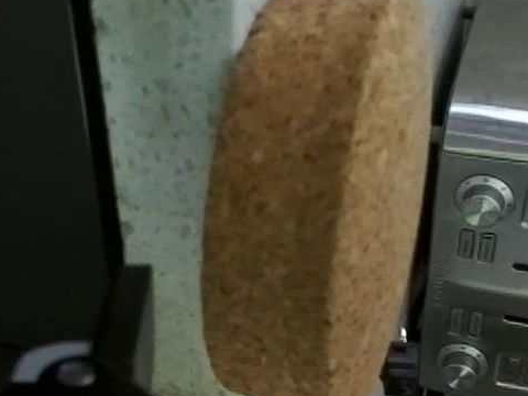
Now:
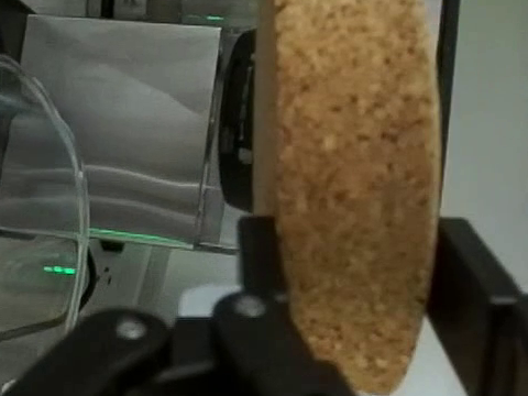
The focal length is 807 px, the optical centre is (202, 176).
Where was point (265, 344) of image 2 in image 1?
on the gripper
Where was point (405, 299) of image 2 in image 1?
moved
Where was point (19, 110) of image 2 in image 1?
out of view
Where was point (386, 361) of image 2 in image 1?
moved
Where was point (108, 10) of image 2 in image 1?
out of view
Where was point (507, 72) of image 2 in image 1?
out of view
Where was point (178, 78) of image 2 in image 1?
out of view
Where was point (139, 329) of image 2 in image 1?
on the gripper
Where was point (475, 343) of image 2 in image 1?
on the gripper
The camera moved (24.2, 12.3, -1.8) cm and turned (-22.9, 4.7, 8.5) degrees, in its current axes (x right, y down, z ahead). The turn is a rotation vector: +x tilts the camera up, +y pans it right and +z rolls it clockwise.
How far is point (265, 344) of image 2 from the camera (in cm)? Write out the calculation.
Same point in image 1: it moves with the camera, so can't triangulate
Depth ≈ 11.2 cm
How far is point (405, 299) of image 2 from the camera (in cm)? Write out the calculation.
Same point in image 1: it moved, so can't triangulate
Depth ≈ 15.6 cm
